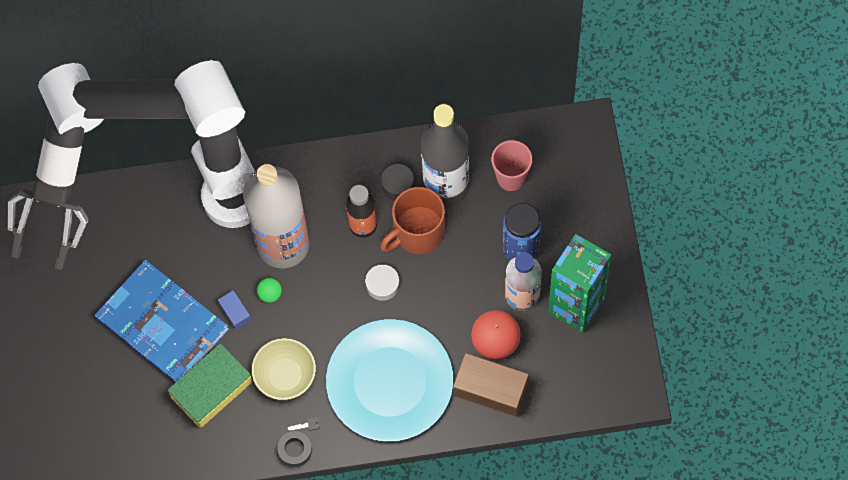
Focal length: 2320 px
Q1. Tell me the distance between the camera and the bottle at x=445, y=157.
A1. About 3.67 m.

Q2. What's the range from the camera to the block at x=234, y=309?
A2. That's 3.78 m.

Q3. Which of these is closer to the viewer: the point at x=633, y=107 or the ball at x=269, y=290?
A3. The nearer one is the ball at x=269, y=290.

